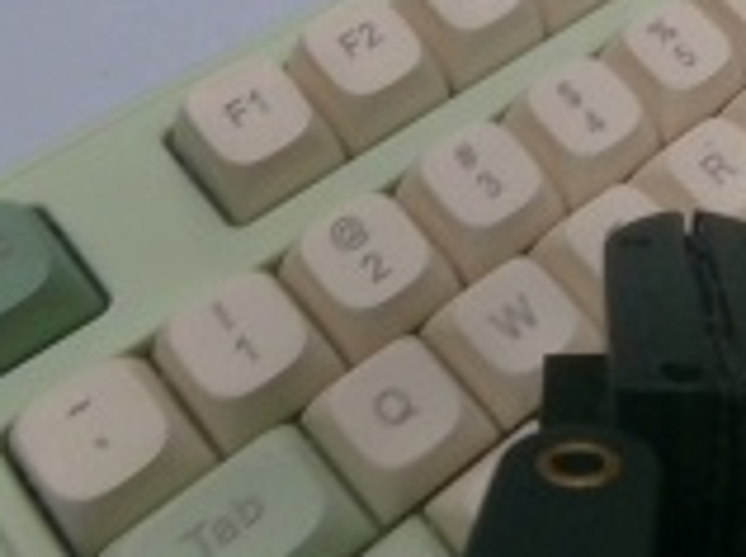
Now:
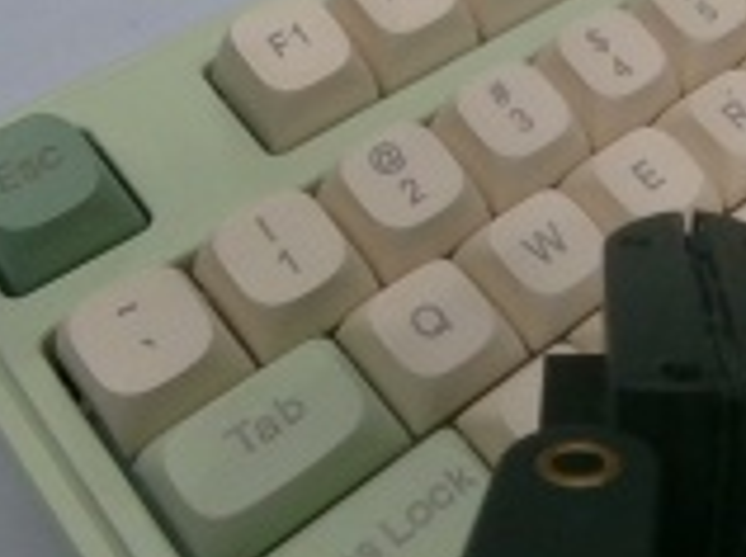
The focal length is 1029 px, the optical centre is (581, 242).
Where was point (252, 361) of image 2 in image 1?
[214, 452]
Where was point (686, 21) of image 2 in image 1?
[663, 68]
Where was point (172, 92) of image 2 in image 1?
[130, 164]
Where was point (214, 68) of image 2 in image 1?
[174, 136]
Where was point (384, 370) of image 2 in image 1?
[348, 460]
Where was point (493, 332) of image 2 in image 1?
[460, 416]
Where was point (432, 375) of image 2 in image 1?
[396, 465]
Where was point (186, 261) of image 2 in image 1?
[144, 348]
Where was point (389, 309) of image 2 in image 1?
[352, 395]
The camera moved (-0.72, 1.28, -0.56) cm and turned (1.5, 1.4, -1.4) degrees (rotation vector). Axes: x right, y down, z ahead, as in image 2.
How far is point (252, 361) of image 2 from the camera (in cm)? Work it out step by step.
Same point in image 1: (214, 452)
Lens distortion: small
Without the rotation = (214, 452) rotated by (-1.5, -1.4, 1.4) degrees = (178, 473)
Disparity in y = 473 - 361 = 112 px
Pixels from centre = 473 - 242 = 231 px
Depth = (focal length * move down - pixels from centre * move ahead) / disparity = (1029 * 1.28 - 231 * (-0.56)) / 112 = (1317.12 - (-129.36)) / 112 = 1446.48 / 112 = 12.9 cm
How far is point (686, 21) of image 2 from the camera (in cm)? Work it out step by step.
Same point in image 1: (663, 68)
Lens distortion: small
Without the rotation = (663, 68) rotated by (-1.5, -1.4, 1.4) degrees = (641, 98)
Disparity in y = 98 - 21 = 77 px
Pixels from centre = 98 - 242 = -144 px
Depth = (focal length * move down - pixels from centre * move ahead) / disparity = (1029 * 1.28 - (-144) * (-0.56)) / 77 = (1317.12 - 80.64) / 77 = 1236.48 / 77 = 16.1 cm
